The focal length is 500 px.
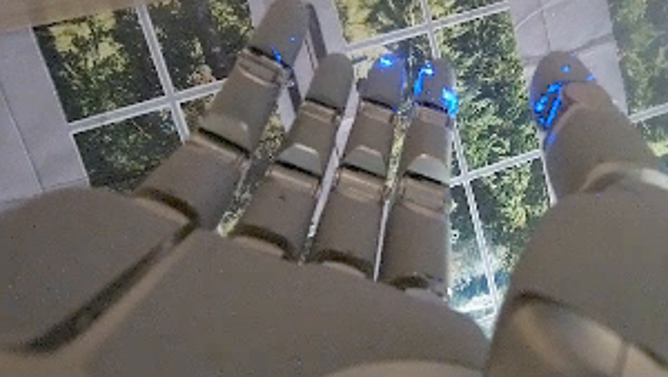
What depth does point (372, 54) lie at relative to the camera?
627mm

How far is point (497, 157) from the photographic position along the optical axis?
0.661 m

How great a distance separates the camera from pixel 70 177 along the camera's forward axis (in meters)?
0.638

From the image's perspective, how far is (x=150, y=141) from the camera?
2.083 feet

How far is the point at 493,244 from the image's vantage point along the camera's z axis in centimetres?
68.4

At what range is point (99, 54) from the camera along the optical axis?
24.11 inches

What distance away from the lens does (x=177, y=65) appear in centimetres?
61.9
